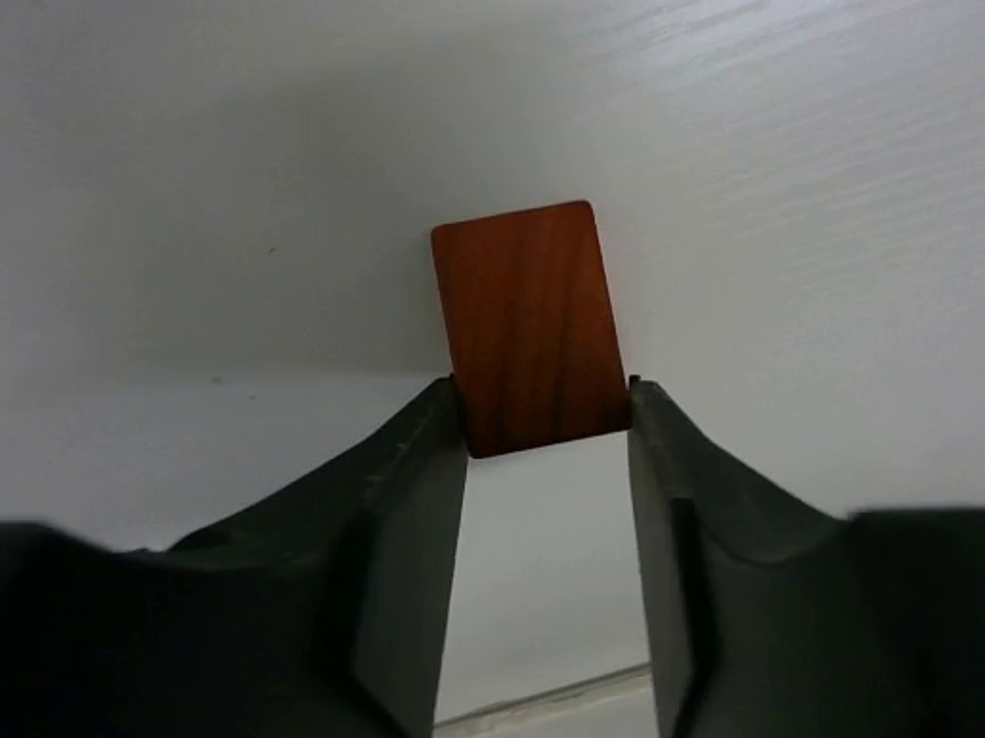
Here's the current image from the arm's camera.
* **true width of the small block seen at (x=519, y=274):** 0.029 meters.
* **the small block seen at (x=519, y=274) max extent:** 0.042 meters.
